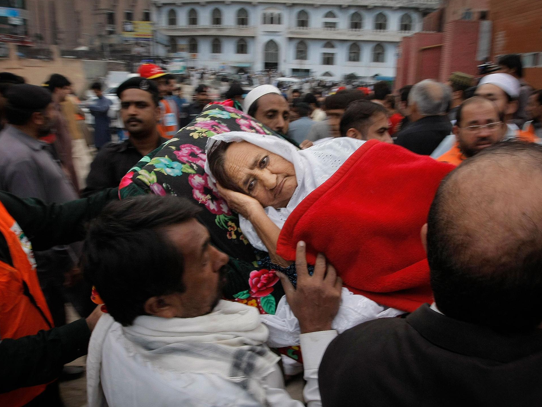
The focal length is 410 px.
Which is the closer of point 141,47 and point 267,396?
point 267,396

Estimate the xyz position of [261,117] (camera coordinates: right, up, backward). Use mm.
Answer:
(-89, 853, -4065)

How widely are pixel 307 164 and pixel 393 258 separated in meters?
0.64

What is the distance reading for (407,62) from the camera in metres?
20.9

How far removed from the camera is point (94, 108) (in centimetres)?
750

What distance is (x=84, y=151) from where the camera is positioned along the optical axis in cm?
1094

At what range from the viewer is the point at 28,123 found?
3.13 metres

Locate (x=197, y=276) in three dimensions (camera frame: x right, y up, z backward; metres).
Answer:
(-0.23, -0.22, -1.29)

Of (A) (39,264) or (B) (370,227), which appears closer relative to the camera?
(B) (370,227)

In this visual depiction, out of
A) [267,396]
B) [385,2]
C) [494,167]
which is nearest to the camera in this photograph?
[494,167]

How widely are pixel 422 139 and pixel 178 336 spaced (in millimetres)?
3164

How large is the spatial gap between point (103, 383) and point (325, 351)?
73 cm

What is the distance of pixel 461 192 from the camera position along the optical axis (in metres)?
0.83

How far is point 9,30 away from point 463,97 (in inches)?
1449

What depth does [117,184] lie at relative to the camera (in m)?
3.24

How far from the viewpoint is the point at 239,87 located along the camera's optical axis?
6209mm

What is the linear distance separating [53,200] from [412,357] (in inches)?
117

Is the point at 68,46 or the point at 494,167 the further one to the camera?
the point at 68,46

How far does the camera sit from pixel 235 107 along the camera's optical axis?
297 cm

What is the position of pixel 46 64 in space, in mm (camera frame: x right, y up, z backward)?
(-11608, 7197, -21435)

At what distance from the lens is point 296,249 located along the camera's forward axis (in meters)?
1.38

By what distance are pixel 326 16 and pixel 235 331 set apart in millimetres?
49308

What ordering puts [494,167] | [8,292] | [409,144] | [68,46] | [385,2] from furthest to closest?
[68,46], [385,2], [409,144], [8,292], [494,167]
